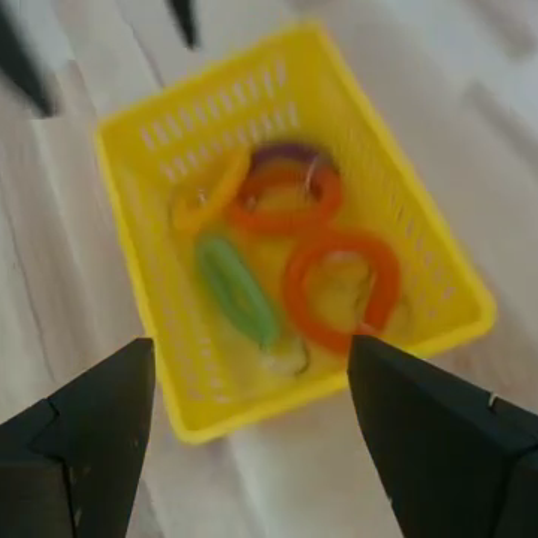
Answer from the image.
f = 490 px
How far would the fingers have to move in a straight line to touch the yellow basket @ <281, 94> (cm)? Around 16.7 centimetres to the yellow basket @ <281, 94>.
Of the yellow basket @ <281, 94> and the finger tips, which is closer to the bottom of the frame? The finger tips are nearer the bottom of the frame than the yellow basket @ <281, 94>.
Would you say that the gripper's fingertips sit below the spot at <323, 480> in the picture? No.
